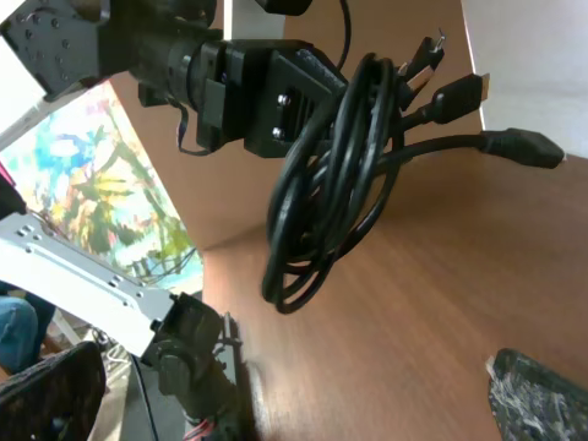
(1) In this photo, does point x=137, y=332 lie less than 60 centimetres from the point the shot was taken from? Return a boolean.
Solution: true
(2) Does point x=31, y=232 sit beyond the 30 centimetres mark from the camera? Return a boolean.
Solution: true
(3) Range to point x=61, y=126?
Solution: about 233.3 centimetres
